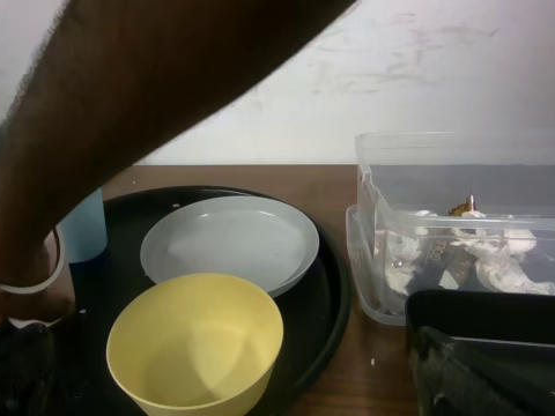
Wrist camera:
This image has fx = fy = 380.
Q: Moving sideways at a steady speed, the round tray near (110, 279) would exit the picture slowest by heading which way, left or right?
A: right
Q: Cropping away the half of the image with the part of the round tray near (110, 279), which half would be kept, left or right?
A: right
